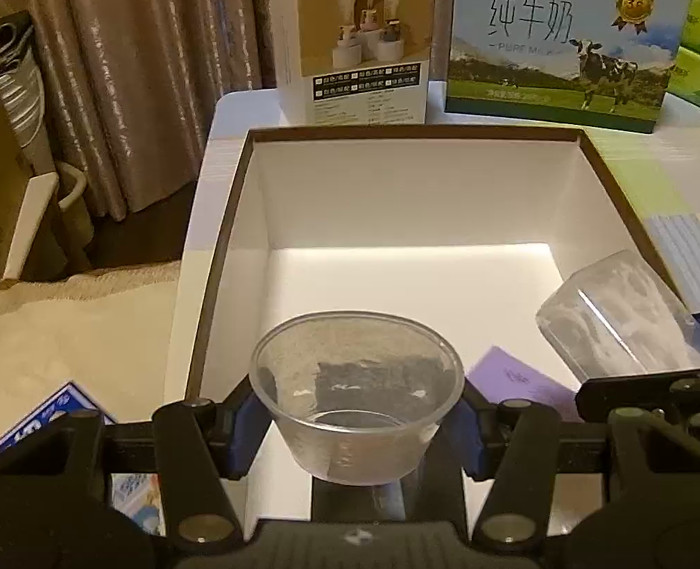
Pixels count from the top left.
Okay, how far behind pixel x=397, y=361 does pixel x=574, y=149 sit (centimetres)?
20.8
Okay, how far behind pixel x=353, y=364 does pixel x=213, y=47 sit (centimetres)?
115.6
Okay, how far behind pixel x=513, y=165 does pixel x=227, y=60 sit (centimetres)?
98.4
What is the distance between the camera and pixel x=275, y=196 (centimetres)?
38.4
how far pixel x=213, y=47 from pixel x=397, y=361
Give it in centimetres.
140.0
